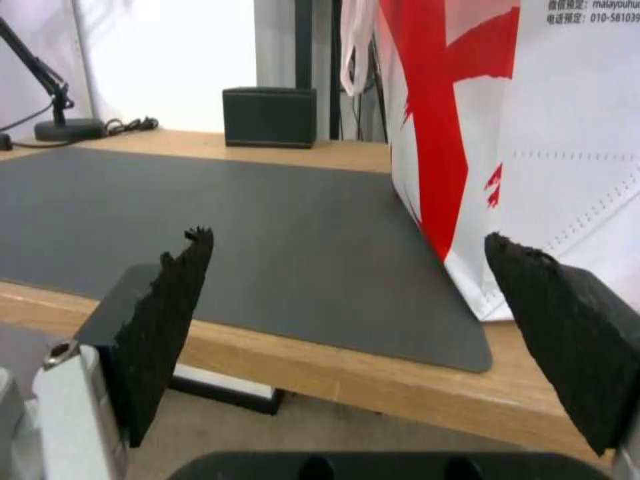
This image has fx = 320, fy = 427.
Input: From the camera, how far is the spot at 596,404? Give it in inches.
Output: 3.1in or so.
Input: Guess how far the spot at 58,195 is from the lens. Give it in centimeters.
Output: That's 47.2cm.
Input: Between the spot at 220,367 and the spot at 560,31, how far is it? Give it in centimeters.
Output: Just about 27.9cm.
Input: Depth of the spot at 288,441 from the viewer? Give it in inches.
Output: Its depth is about 45.6in.
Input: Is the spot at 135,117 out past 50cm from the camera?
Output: Yes
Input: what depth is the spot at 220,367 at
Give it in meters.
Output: That's 0.247m.
